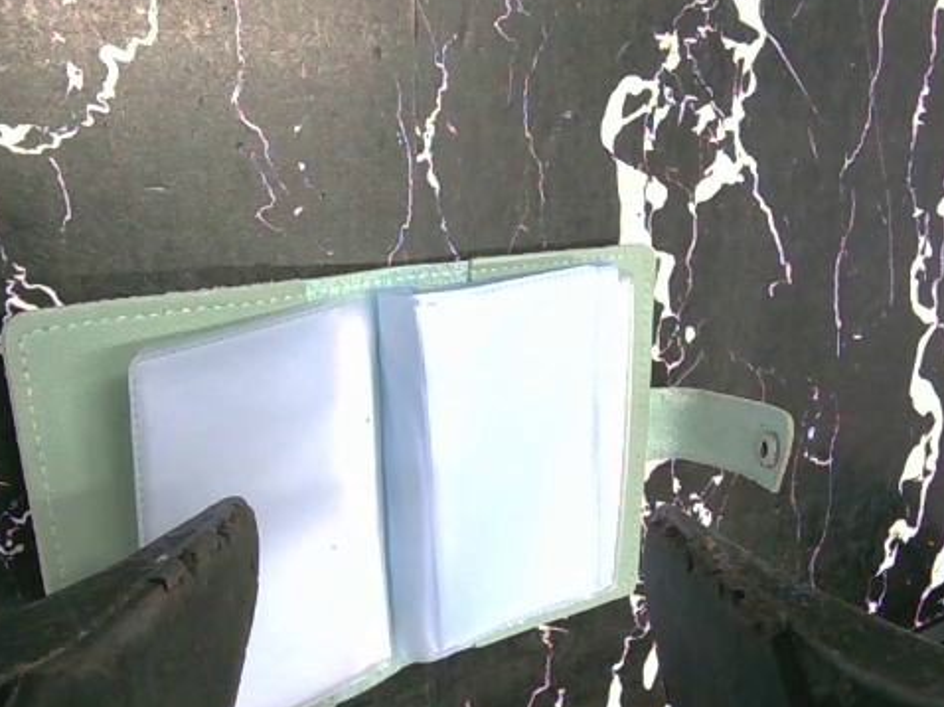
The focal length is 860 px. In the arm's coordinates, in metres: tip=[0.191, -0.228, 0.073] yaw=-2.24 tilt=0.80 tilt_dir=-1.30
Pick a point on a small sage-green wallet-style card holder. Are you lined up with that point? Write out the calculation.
Small sage-green wallet-style card holder: at (431, 421)
Where the gripper would land if lowered straight down: (337, 451)
Offset right in the picture ≈ 0.025 m
Offset up in the picture ≈ 0.003 m
Picture right, in the arm's axes = (cos(yaw), sin(yaw)) = (cos(-2.24), sin(-2.24)) = (-0.620, -0.784)
Picture up, in the arm's axes = (-sin(yaw), cos(yaw)) = (0.784, -0.620)
Move = offset right · picture right + offset up · picture up = 0.025 · (-0.620, -0.784) + 0.003 · (0.784, -0.620) = (-0.013, -0.021) m
Goal = tip + move = (0.191, -0.228) + (-0.013, -0.021) = (0.178, -0.249) m
Distance to move = √((-0.013)² + (-0.021)²) = 0.025 m
Lined up (within 0.02 m)? 0.025 ≥ 0.02, so no
